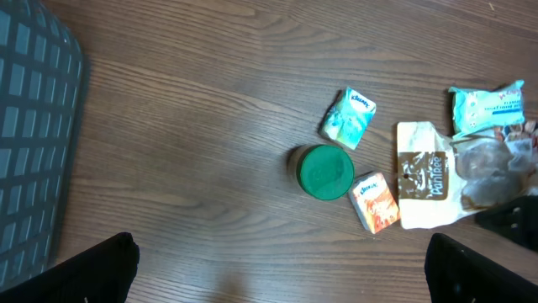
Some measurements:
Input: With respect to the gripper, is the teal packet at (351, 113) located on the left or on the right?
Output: right
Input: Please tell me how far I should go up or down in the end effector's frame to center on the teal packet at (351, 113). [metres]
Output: 0.044 down
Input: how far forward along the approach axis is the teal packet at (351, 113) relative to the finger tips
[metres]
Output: 0.289
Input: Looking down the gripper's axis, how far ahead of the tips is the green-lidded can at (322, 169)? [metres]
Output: 0.204
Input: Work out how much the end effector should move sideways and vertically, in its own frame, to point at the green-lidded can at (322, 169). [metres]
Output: 0.061 right, 0.084 down
